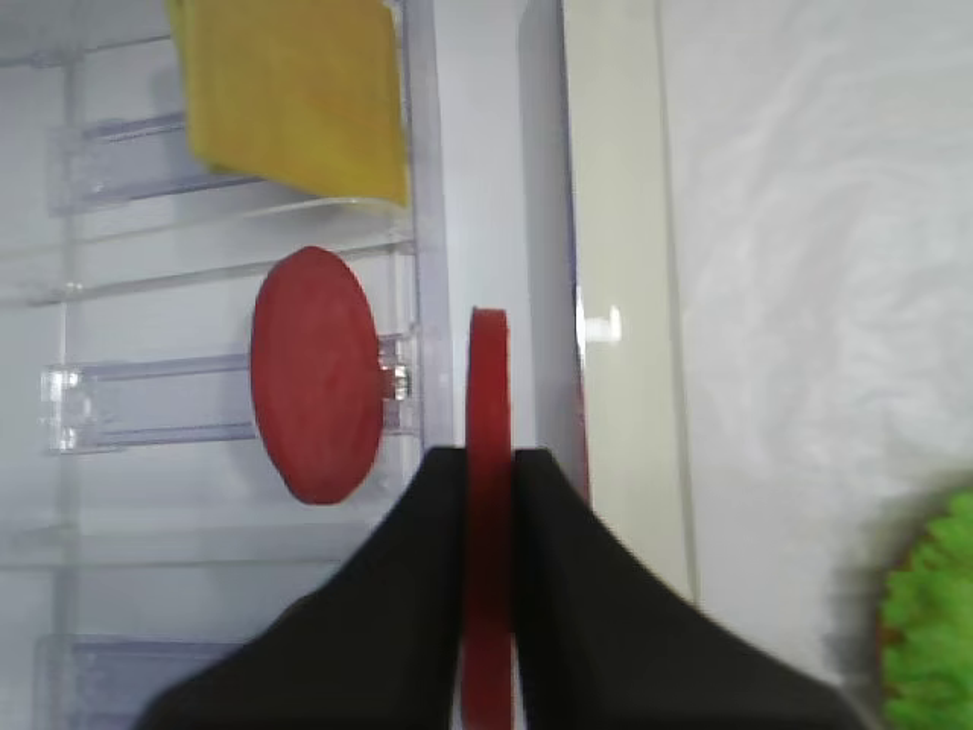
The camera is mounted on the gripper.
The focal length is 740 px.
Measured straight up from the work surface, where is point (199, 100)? It's 9.2 cm up.
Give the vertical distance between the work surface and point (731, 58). It's 0.0 cm up.
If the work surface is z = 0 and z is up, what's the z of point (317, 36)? Its height is 4.9 cm.
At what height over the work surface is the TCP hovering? The drop is 15.0 cm.
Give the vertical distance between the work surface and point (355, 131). Its height is 3.4 cm.
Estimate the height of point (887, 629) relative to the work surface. Its height is 1.7 cm.
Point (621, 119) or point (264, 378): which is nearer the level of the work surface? Point (621, 119) is lower.
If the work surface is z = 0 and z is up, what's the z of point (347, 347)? Its height is 3.3 cm.
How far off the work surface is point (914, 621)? It's 1.9 cm up.
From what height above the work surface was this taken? The camera is at 26.8 cm.
